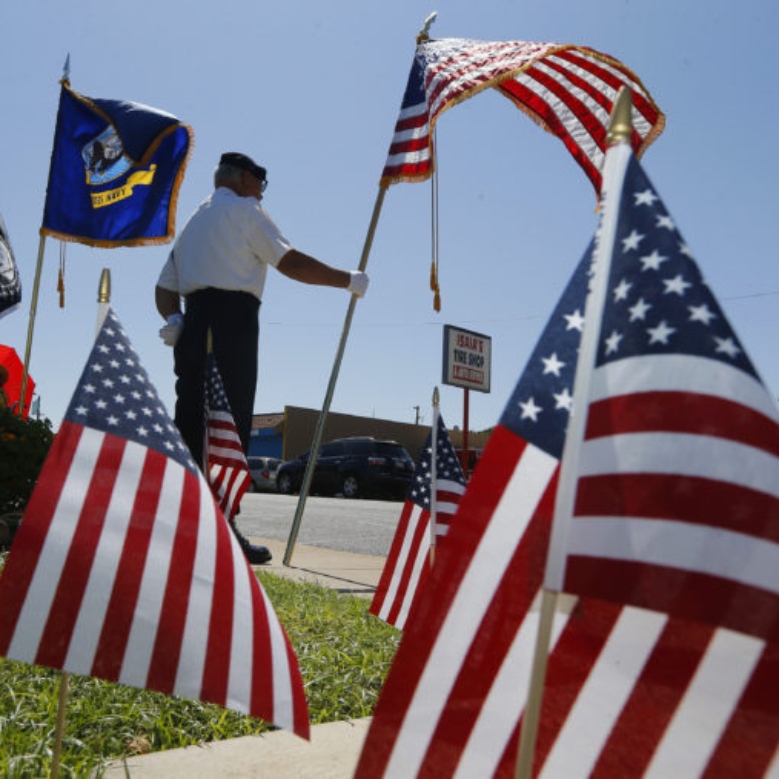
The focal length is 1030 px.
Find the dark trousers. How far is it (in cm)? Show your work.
Location: (229, 360)
Edge pixels: (202, 461), (226, 291)
Size in the image = sqrt((226 - 202)^2 + (461 - 291)^2) = 172 px
Real size: about 74.7 cm
Depth = focal length * real size / size in the image = 1030 * 74.7 / 172 = 447.3 cm
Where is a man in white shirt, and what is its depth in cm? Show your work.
Location: (229, 297)
Edge pixels: (245, 155), (248, 558)
Size in the image = sqrt((248 - 245)^2 + (558 - 155)^2) = 403 px
Real size: about 174.0 cm
Depth = focal length * real size / size in the image = 1030 * 174.0 / 403 = 444.7 cm
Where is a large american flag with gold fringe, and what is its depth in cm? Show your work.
Location: (529, 85)
Edge pixels: (403, 100), (649, 94)
Size in the image = sqrt((649 - 403)^2 + (100 - 94)^2) = 246 px
Real size: about 101.5 cm
Depth = focal length * real size / size in the image = 1030 * 101.5 / 246 = 425.0 cm
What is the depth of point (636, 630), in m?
1.885
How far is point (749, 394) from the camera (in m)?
1.775
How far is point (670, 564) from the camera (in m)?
1.756
